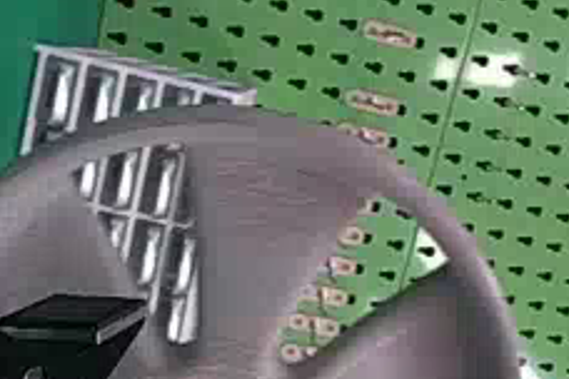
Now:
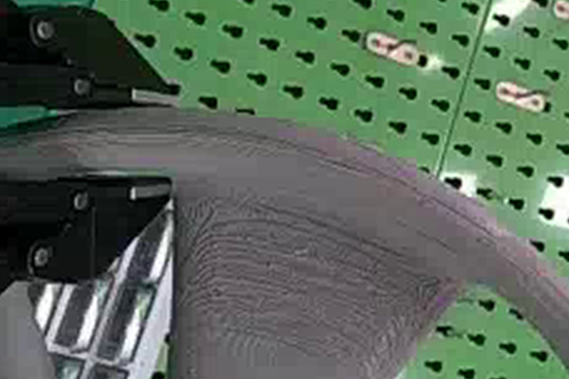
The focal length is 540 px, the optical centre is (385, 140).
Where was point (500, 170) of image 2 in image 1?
[526, 47]
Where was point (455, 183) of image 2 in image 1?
[482, 61]
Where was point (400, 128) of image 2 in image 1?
[428, 9]
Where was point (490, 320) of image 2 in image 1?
[519, 187]
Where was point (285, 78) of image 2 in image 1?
out of view
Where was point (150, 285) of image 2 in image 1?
hidden
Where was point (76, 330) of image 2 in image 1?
[154, 200]
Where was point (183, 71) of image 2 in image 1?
out of view
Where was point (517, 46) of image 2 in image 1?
out of view
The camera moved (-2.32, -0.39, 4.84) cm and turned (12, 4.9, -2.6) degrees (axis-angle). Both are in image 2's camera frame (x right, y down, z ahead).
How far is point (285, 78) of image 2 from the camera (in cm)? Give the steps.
Same point in image 1: out of view, so can't triangulate
Estimated depth ≈ 71.6 cm
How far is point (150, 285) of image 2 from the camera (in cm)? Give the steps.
Same point in image 1: hidden, so can't triangulate
Estimated depth ≈ 52.3 cm
